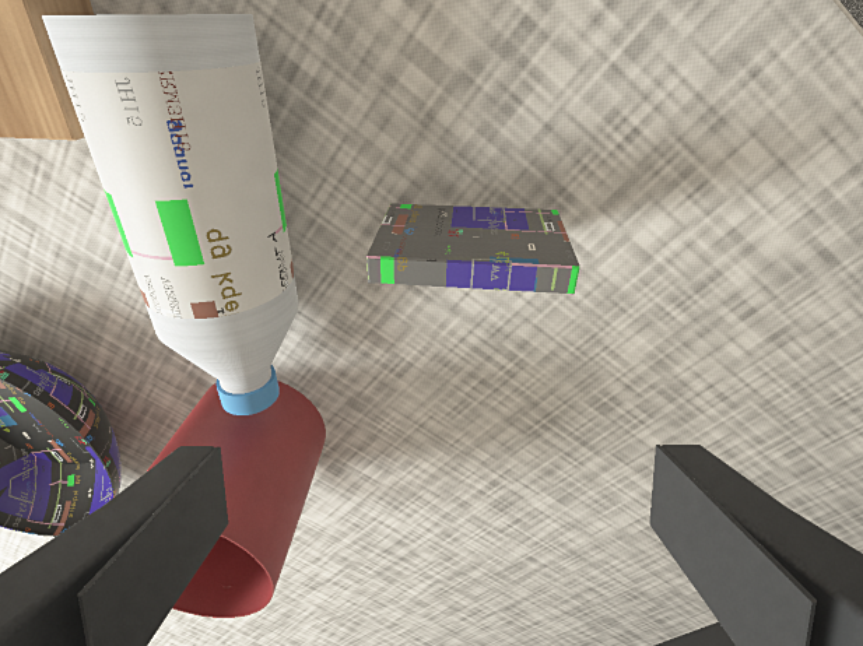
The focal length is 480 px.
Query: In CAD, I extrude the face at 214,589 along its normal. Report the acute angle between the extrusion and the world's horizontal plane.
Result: 0°.
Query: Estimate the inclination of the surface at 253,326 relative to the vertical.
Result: 44°.
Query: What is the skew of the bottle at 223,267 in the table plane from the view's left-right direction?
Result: 89°.
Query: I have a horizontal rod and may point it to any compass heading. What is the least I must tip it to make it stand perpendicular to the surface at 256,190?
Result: 20°.
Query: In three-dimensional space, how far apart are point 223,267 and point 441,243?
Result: 0.085 metres.
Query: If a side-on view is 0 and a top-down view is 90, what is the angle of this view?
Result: 56°.
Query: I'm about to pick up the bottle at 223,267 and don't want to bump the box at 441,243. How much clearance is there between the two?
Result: 0.042 metres.
